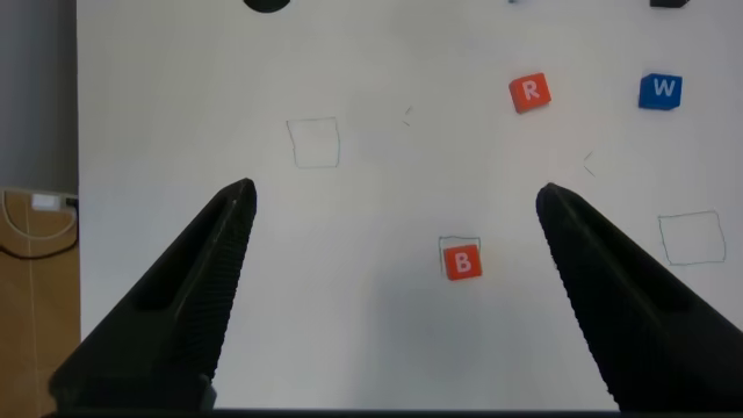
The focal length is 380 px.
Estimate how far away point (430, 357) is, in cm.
35.9
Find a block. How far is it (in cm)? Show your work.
Location: (662, 86)
Edge pixels: (659, 109), (662, 75)
Apparent size = √((662 − 659)² + (109 − 75)²) = 34 px
Real size ≈ 3.2 cm
Depth = focal length × real size / apparent size = 380 × 3.2 / 34 = 35.8 cm
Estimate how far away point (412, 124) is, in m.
0.37
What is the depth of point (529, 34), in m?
0.37
